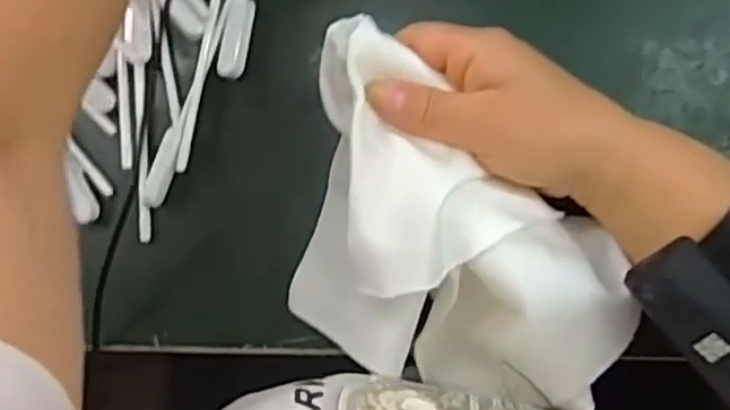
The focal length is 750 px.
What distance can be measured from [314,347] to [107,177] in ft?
0.501

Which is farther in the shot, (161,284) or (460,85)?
(161,284)

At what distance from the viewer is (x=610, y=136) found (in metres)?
0.323

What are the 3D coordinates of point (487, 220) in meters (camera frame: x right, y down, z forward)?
(0.055, 0.007, 0.332)

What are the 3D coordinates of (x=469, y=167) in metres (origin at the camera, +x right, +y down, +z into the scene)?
(0.046, -0.017, 0.331)

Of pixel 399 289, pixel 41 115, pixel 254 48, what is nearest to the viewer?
pixel 41 115

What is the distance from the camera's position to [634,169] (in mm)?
323

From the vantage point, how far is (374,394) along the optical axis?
34.7 centimetres

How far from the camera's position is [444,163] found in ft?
1.082

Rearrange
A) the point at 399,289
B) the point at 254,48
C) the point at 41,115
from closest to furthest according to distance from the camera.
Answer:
the point at 41,115
the point at 399,289
the point at 254,48

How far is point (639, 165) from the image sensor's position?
0.322 meters

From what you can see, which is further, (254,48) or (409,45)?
(254,48)

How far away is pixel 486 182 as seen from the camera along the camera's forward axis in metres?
0.342

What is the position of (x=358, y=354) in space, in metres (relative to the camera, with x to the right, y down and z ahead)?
(-0.003, 0.074, 0.373)

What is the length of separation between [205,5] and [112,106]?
0.078 metres

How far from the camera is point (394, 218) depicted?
1.062 feet

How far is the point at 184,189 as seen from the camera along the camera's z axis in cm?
42.7

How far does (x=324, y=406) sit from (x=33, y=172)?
154mm

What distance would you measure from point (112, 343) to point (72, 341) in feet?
0.467

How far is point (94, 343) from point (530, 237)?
250 mm

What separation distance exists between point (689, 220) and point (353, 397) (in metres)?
0.166

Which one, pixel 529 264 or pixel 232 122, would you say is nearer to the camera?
pixel 529 264

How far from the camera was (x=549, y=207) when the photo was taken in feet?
1.155
